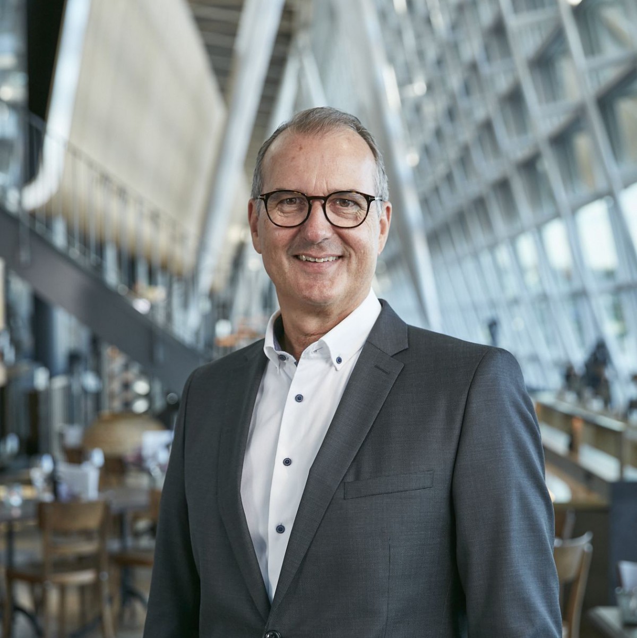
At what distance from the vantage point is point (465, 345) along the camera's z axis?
1.36 meters

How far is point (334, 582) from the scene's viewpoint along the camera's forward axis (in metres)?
1.28

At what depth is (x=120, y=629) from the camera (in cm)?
566

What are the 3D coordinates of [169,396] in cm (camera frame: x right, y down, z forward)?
(-203, 104, 1074)

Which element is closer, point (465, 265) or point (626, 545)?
point (626, 545)

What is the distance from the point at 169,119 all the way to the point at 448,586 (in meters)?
14.3

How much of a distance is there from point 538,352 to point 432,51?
7.25m

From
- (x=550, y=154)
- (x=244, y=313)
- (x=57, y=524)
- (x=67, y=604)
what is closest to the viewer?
(x=57, y=524)

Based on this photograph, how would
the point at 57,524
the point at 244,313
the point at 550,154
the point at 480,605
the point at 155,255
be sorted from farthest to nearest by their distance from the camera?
the point at 244,313, the point at 550,154, the point at 155,255, the point at 57,524, the point at 480,605

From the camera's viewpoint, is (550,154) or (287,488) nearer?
(287,488)

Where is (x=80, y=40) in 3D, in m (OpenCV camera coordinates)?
(-2.49, -2.92, 8.30)

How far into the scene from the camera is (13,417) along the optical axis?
11203mm

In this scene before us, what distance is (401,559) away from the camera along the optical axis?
126cm

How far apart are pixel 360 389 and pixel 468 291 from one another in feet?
60.3

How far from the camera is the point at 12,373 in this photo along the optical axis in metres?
9.94

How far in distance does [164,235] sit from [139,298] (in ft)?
14.3

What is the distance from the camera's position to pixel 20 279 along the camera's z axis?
299 inches

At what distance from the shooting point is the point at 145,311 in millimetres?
8023

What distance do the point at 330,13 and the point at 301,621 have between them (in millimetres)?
23450

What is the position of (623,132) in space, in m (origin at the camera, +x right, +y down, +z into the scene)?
(3.30, -2.01, 8.55)

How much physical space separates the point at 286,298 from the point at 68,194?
37.6 ft

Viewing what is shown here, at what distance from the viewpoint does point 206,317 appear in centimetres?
1506

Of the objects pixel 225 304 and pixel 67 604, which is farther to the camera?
pixel 225 304
